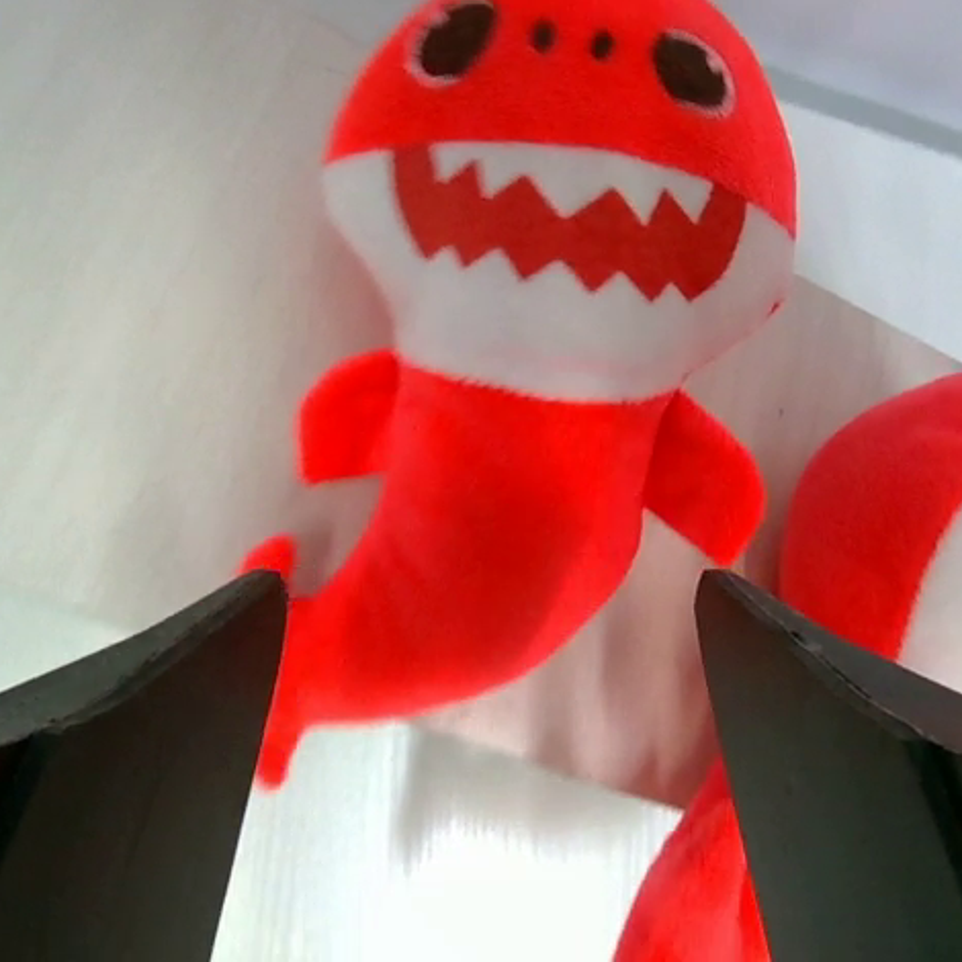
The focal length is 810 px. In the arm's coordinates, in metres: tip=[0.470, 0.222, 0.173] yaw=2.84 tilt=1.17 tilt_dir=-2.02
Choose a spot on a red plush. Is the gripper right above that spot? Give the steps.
Red plush: at (557, 175)
Going straight down, the gripper lands at: (431, 610)
Error right in the image ≈ 0.012 m
Error up in the image ≈ 0.086 m
Image right, in the arm's axes = (cos(yaw), sin(yaw)) = (cos(2.84), sin(2.84)) = (-0.955, 0.297)
Image up, in the arm's axes = (-sin(yaw), cos(yaw)) = (-0.297, -0.955)
Move = error right × image right + error up × image up = 0.012 × (-0.955, 0.297) + 0.086 × (-0.297, -0.955) = (-0.037, -0.079) m
Target = tip + move = (0.470, 0.222) + (-0.037, -0.079) = (0.433, 0.143) m
Distance to move = √((-0.037)² + (-0.079)²) = 0.087 m
Lined up (within 0.02 m)? 0.087 ≥ 0.02, so no
